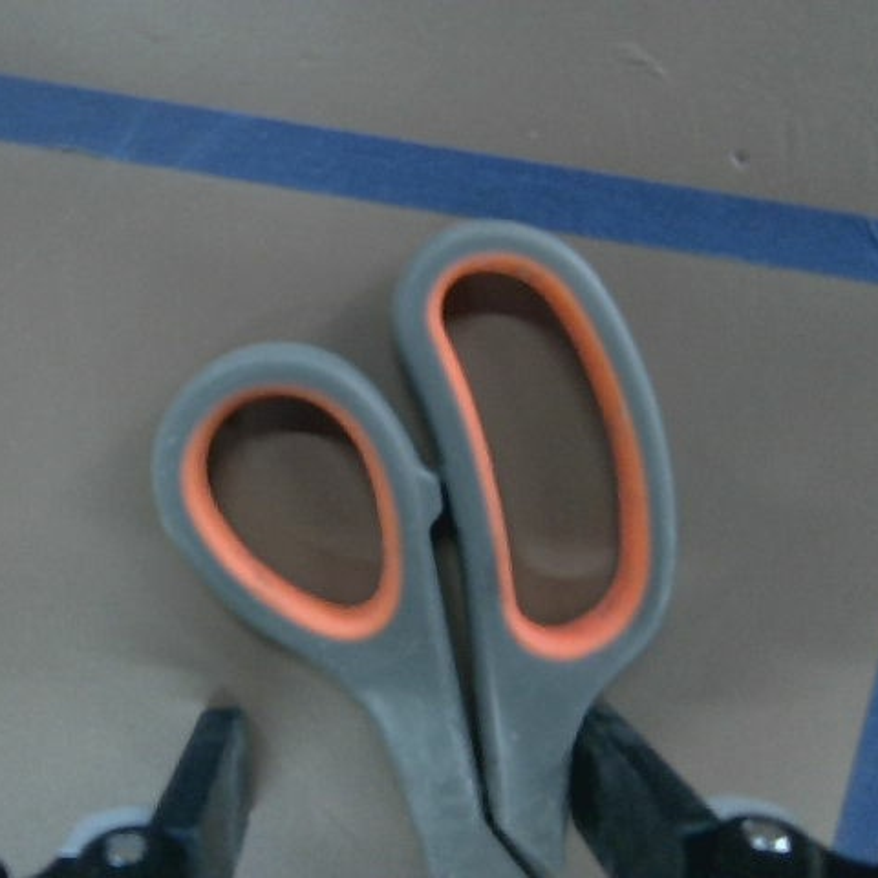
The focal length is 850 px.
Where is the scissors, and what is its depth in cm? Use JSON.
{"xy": [489, 805], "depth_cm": 14.5}
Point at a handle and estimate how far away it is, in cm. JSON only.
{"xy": [542, 672], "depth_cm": 13.8}
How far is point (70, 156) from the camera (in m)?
0.135
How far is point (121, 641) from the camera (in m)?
0.146
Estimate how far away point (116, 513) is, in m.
0.143
